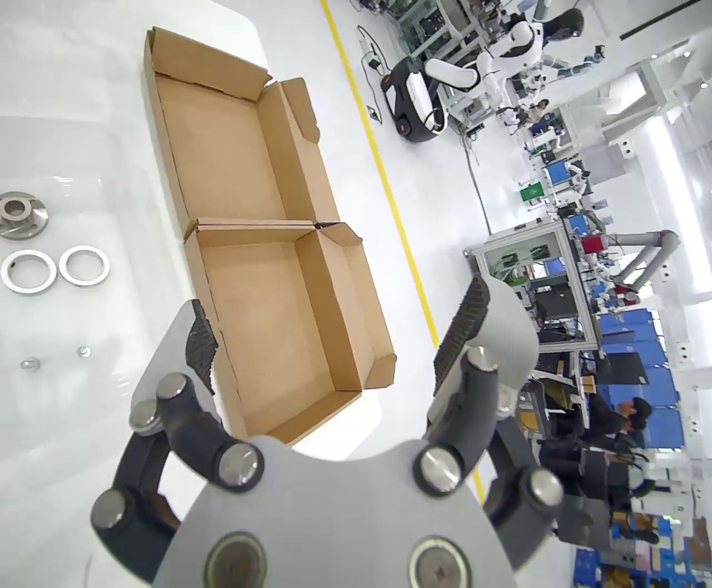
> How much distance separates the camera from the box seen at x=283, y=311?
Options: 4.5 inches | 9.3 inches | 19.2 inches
19.2 inches
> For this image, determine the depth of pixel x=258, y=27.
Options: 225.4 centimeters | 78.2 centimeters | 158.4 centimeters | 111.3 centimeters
158.4 centimeters
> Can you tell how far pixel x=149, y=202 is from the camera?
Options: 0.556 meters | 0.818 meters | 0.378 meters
0.378 meters
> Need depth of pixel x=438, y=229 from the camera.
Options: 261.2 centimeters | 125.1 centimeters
261.2 centimeters
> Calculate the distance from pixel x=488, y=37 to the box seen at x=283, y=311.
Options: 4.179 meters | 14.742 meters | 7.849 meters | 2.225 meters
4.179 meters
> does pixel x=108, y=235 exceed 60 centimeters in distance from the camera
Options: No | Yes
No
